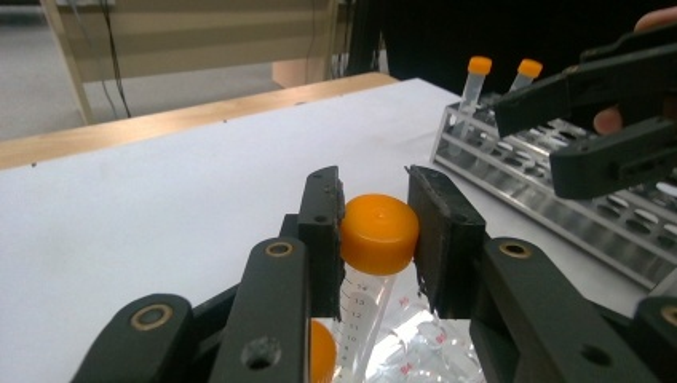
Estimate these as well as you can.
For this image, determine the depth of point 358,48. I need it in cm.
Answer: It's roughly 156.2 cm from the lens.
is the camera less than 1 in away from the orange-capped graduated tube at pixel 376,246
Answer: no
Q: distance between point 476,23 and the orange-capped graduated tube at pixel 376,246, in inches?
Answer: Approximately 52.1 in.
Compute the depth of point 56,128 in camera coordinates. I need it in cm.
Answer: I'd estimate 168.0 cm.
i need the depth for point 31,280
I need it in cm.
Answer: That's 23.8 cm.
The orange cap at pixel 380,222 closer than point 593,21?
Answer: yes
